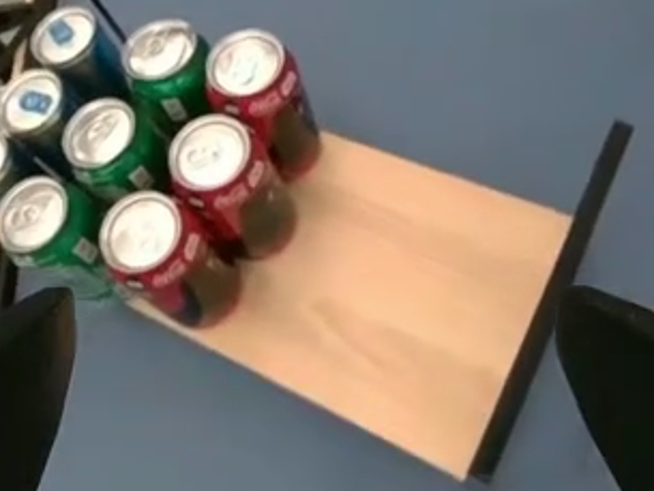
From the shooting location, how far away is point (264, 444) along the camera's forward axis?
531 mm

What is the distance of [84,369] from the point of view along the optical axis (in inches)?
22.77

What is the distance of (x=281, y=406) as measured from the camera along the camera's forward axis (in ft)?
1.769

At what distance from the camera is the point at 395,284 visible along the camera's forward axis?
1.702 feet

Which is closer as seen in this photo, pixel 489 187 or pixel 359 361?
pixel 359 361

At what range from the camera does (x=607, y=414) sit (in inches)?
3.93

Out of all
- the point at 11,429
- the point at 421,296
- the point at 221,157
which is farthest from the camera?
the point at 421,296

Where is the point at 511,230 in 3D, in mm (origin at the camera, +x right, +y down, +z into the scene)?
(131, -12, 517)

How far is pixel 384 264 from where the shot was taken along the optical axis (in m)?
0.526

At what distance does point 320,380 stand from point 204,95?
0.719ft

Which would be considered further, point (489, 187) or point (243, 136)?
point (489, 187)

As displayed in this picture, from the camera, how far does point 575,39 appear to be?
2.011ft

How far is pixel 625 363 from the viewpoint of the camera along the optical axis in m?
0.095

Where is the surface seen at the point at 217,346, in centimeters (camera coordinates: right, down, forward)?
(-8.4, 7.5, 52.4)

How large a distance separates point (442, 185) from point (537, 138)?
10.5 centimetres

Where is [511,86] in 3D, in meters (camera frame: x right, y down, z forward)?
(0.156, -0.137, 0.608)

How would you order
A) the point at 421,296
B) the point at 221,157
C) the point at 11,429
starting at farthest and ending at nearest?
1. the point at 421,296
2. the point at 221,157
3. the point at 11,429

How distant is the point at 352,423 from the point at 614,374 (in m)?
0.443

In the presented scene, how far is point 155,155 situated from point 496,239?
25.1cm

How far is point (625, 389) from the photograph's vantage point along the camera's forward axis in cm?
9.6

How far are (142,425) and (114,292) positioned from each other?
0.114 metres

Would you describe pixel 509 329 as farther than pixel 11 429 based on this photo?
Yes

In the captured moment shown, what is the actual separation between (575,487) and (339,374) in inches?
6.67
